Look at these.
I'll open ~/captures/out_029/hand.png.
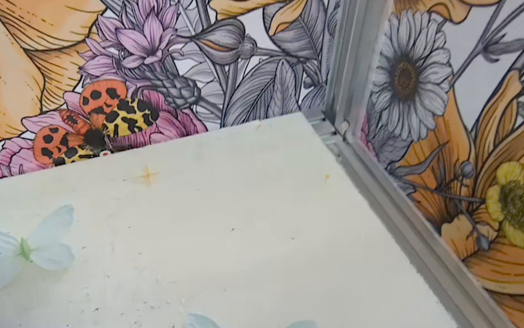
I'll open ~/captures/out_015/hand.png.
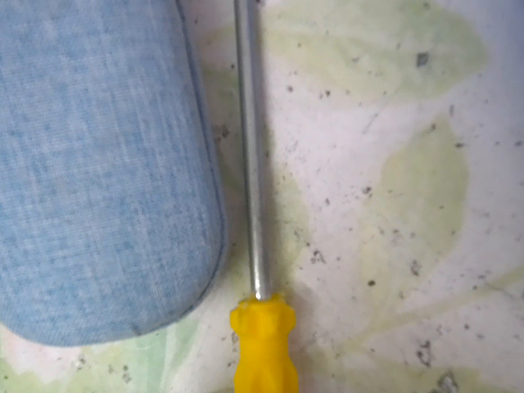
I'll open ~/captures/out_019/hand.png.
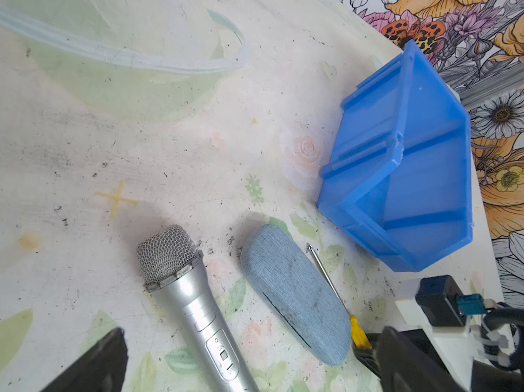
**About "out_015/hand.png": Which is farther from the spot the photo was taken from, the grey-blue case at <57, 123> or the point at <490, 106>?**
The point at <490, 106>.

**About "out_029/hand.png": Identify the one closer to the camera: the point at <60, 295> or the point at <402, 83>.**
The point at <60, 295>.

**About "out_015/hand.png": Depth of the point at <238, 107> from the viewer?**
10.9 centimeters.

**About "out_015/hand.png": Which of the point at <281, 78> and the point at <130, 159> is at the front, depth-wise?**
The point at <130, 159>.

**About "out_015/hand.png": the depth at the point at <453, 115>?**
10.1 centimeters.

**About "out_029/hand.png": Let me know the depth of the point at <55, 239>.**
35.7 centimeters.

